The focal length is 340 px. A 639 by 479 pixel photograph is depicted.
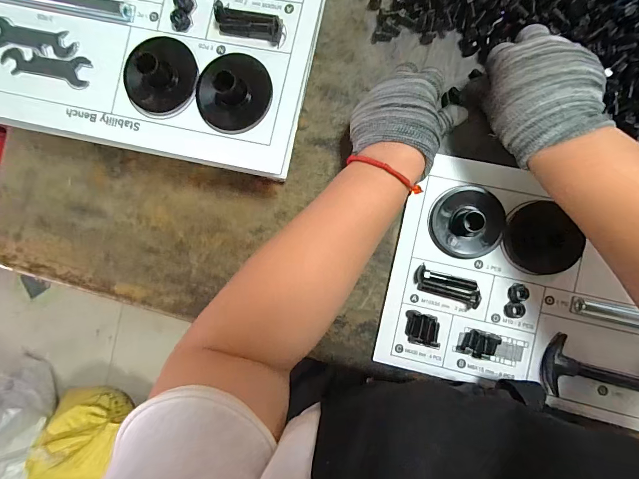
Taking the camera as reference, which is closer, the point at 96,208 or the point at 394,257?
the point at 394,257

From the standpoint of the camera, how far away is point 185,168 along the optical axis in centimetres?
40.0

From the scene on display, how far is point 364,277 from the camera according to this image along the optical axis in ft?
1.212

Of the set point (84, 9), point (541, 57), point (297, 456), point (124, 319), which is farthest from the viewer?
point (124, 319)

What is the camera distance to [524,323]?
336 mm

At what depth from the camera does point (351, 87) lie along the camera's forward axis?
0.371m

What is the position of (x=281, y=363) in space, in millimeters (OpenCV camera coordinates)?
(-30, 100, 284)

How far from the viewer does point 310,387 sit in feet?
1.293

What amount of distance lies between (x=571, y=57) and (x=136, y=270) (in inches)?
18.75

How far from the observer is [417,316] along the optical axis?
348 mm

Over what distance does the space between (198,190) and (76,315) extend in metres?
1.121

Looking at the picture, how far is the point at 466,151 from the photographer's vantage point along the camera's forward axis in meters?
0.347

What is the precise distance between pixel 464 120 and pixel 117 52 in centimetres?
34.9

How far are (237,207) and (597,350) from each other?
1.318 feet

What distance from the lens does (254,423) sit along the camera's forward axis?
216mm

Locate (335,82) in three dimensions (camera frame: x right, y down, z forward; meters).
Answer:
(0.018, -0.176, 0.373)

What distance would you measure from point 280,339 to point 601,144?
0.903 ft

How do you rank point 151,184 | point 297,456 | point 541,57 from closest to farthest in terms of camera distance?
point 297,456 → point 541,57 → point 151,184

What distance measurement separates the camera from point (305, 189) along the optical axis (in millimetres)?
377

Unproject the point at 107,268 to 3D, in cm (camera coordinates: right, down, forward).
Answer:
(-25.3, 3.4, 42.4)

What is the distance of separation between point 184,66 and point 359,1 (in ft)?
0.671

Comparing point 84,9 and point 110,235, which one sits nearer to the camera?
point 84,9

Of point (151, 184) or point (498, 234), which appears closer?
point (498, 234)
